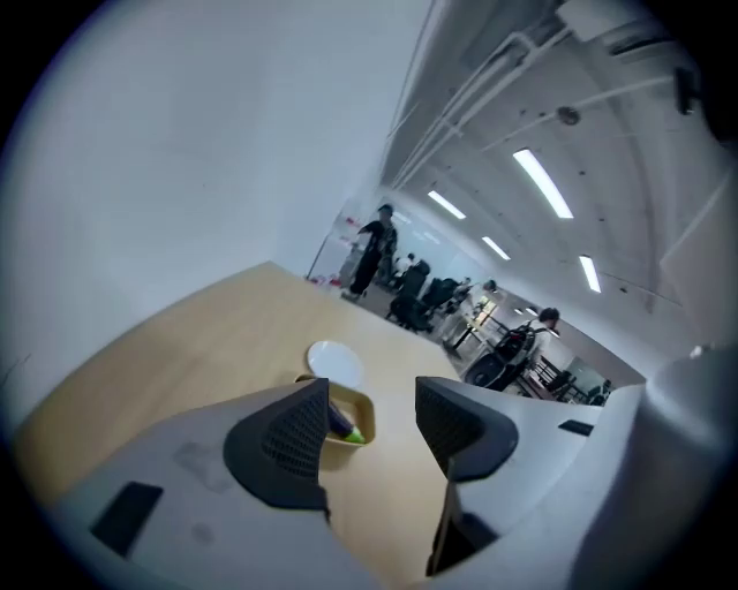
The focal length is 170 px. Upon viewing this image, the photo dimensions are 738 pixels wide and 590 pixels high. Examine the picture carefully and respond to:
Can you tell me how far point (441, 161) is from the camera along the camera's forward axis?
341.7 cm

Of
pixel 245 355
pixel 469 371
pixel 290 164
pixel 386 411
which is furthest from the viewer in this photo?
pixel 469 371

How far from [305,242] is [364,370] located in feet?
3.27

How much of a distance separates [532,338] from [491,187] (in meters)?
3.69

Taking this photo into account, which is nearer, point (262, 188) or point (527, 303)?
point (262, 188)

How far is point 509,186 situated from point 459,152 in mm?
1258

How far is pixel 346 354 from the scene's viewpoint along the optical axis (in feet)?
1.56

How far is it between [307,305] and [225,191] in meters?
0.42

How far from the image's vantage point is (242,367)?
277 millimetres

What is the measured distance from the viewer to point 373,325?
0.74 metres

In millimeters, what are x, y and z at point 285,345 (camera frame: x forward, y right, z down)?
(390, -210, 122)

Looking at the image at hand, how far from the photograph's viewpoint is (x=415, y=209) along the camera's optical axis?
471.1cm

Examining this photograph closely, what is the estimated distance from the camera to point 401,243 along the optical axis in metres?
4.97

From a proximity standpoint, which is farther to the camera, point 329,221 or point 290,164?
point 329,221

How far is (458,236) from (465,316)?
280.4cm

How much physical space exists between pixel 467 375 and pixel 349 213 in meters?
2.13

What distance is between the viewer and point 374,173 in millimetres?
2264

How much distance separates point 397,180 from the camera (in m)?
3.93

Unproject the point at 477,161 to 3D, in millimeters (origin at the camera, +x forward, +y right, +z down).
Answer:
(2719, 2169, -2739)

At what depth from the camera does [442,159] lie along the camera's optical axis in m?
3.31

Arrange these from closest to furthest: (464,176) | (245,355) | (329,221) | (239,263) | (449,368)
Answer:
(245,355) < (239,263) < (449,368) < (329,221) < (464,176)

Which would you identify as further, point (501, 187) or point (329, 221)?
point (501, 187)

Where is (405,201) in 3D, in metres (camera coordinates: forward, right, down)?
(4.661, 0.971, -2.747)
